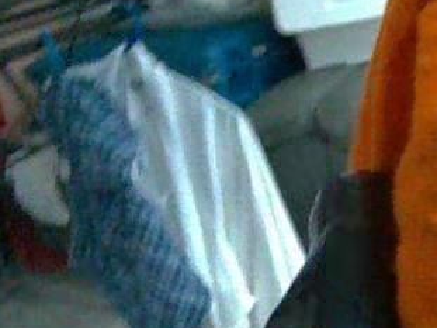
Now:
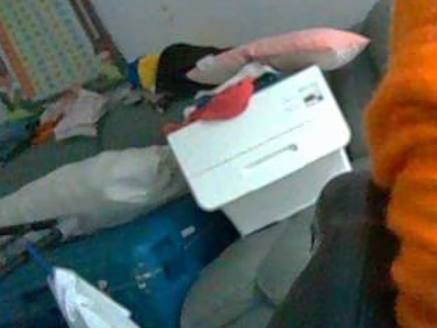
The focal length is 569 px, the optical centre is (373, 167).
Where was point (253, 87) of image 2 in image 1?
out of view
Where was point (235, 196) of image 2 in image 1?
[315, 25]
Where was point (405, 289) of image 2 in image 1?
on the gripper
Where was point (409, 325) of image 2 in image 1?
on the gripper
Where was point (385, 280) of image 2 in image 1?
on the gripper
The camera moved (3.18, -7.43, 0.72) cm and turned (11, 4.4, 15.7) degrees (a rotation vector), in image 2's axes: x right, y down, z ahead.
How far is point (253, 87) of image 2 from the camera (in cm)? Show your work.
In image 1: out of view, so can't triangulate
Depth by eye ~ 130.5 cm
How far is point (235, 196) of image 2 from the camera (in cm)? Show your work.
In image 1: (315, 25)
Lens distortion: small
Corrected for the turn = (315, 25) rotated by (-11, -4.4, -15.7) degrees = (252, 161)
Parallax in y = 161 - 196 = -35 px
Pixels from centre = 161 - 167 = -6 px
Depth = (focal length * move down - pixels from centre * move ahead) / parallax = (569 * (-7.43) - (-6) * 0.72) / (-35) = (-4227.67 - (-4.32)) / (-35) = -4223.35 / (-35) = 120.7 cm
